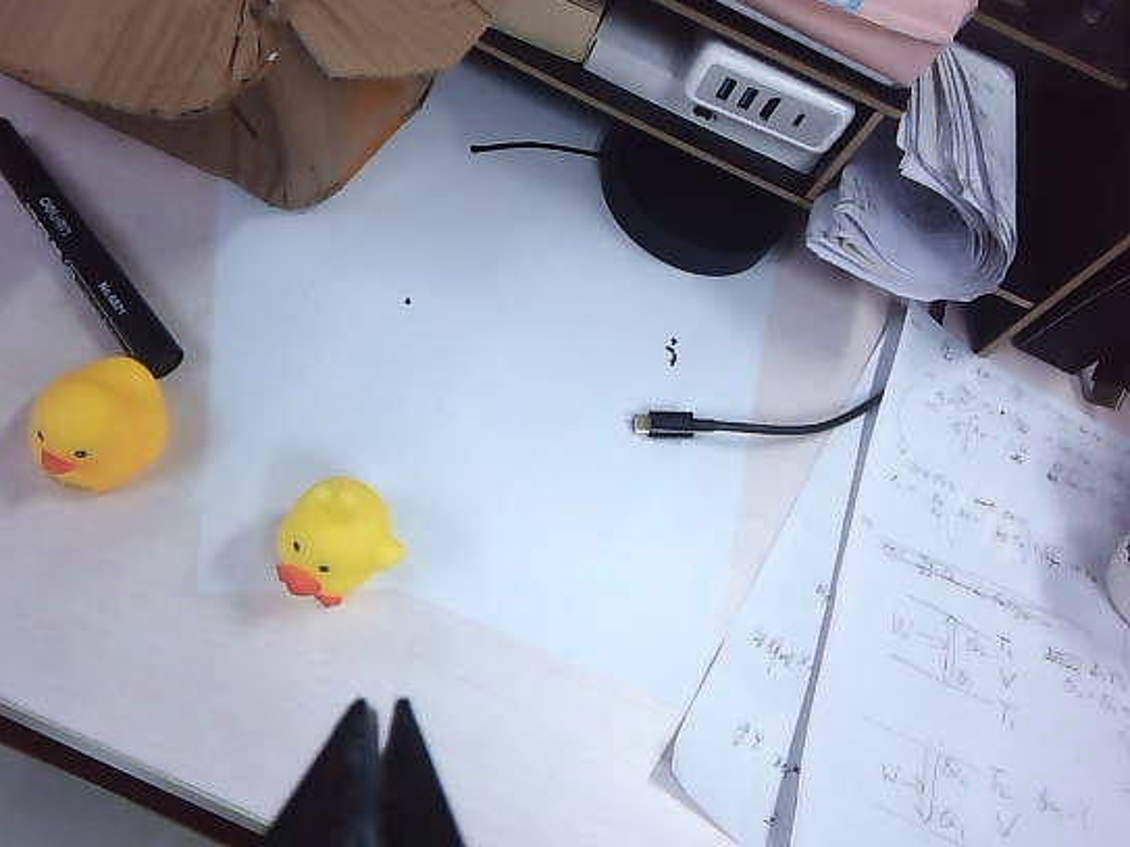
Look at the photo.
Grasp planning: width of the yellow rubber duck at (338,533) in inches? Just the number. 1.7
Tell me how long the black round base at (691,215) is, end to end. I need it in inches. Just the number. 3.7
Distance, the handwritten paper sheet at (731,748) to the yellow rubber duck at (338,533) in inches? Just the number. 6.7
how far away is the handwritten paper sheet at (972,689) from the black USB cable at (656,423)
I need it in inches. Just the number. 6.6
